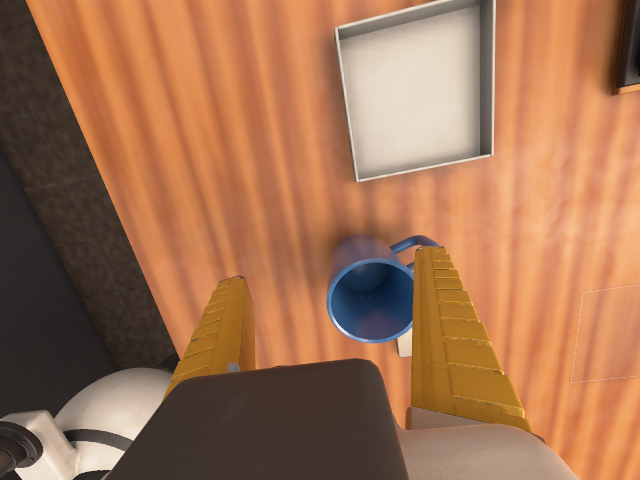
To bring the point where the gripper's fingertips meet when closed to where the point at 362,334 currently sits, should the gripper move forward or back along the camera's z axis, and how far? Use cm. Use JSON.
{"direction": "forward", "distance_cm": 4.6}

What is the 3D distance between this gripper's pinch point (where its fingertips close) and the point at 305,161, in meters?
0.151

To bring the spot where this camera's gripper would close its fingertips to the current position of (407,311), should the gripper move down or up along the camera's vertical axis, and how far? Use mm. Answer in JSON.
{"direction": "down", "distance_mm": 39}

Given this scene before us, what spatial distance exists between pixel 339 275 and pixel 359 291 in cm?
11.2

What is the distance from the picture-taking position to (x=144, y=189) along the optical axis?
10.81 inches

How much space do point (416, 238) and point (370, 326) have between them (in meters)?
0.103

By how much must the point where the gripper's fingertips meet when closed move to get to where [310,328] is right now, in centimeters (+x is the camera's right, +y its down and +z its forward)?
(-2.1, 9.7, 15.1)

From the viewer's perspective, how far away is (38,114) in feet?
3.633

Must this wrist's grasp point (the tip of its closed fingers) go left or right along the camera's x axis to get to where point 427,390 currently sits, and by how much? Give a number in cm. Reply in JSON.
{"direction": "right", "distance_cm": 2.1}

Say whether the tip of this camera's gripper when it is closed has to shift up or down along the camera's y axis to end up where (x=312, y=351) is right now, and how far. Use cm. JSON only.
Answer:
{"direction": "down", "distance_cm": 13.4}

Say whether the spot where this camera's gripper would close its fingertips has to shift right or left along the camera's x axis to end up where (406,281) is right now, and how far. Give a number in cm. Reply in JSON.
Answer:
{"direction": "right", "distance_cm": 7.8}

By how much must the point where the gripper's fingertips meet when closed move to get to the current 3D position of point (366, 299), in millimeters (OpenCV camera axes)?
(49, 43, 105)

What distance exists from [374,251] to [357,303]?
0.088m

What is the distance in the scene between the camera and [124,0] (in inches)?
8.81

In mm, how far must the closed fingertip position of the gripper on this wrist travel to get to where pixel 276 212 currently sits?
139

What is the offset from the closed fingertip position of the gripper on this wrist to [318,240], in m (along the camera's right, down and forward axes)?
(-0.009, -0.028, 0.116)

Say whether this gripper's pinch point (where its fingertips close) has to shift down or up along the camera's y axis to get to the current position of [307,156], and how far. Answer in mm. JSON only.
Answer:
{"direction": "up", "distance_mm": 124}

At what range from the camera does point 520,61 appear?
0.223m

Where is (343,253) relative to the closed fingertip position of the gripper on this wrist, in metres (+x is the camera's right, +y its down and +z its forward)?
(0.016, -0.015, 0.060)

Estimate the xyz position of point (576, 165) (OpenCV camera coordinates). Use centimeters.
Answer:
(28.1, -8.2, 24.6)
